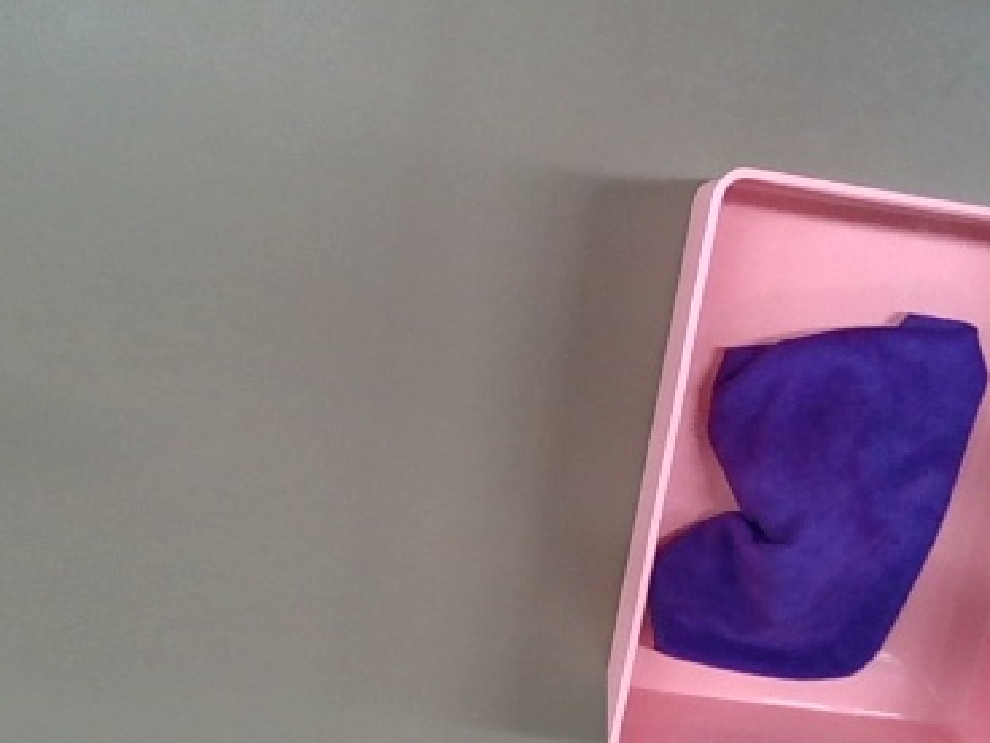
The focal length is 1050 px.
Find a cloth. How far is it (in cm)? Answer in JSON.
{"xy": [838, 429], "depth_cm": 55.5}
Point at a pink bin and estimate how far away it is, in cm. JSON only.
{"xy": [953, 738], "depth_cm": 62.5}
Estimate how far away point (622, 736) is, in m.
0.576
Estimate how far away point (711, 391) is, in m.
0.577
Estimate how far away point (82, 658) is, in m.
0.621
